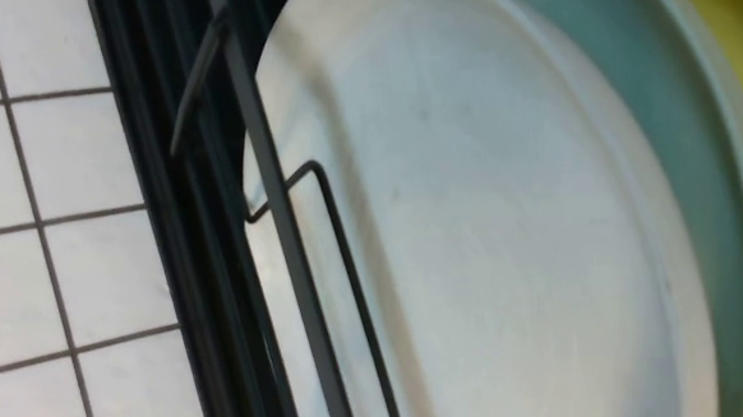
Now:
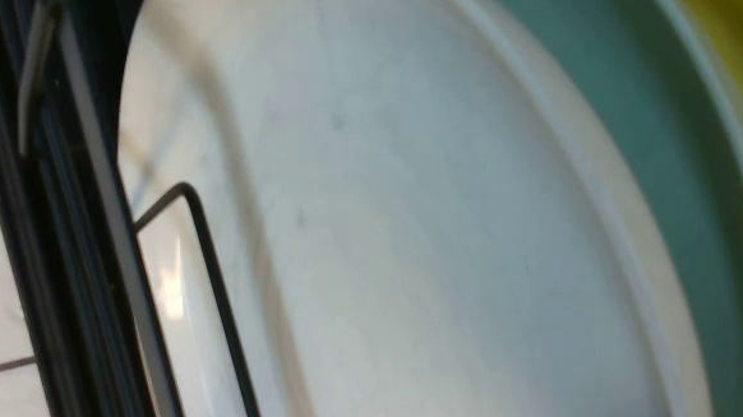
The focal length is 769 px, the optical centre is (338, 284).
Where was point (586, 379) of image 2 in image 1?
[624, 304]
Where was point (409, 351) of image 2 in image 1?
[483, 304]
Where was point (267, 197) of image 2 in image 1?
[361, 188]
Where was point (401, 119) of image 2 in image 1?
[473, 114]
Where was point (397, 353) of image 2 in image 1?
[473, 307]
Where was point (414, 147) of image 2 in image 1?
[484, 136]
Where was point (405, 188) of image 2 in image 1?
[477, 169]
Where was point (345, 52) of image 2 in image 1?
[427, 65]
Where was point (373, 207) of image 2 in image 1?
[451, 188]
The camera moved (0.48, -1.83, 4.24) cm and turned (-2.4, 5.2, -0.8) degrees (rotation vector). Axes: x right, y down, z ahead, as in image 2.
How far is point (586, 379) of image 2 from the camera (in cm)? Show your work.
In image 1: (624, 304)
Lens distortion: small
Without the rotation = (624, 304) rotated by (2.4, -5.2, 0.8) degrees = (547, 275)
Shift in y = 275 − 379 = -104 px
Pixels from centre = 275 − 284 = -9 px
Depth = (focal length × move down − pixels from centre × move ahead) / shift = (769 × (-1.83) − (-9) × 4.24) / (-104) = (-1407.27 − (-38.16)) / (-104) = -1369.11 / (-104) = 13.2 cm
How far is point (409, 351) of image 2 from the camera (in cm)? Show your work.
In image 1: (483, 304)
Lens distortion: small
Without the rotation = (483, 304) rotated by (2.4, -5.2, 0.8) degrees = (412, 273)
Shift in y = 273 − 351 = -78 px
Pixels from centre = 273 − 284 = -11 px
Depth = (focal length × move down − pixels from centre × move ahead) / shift = (769 × (-1.83) − (-11) × 4.24) / (-78) = (-1407.27 − (-46.64)) / (-78) = -1360.63 / (-78) = 17.4 cm
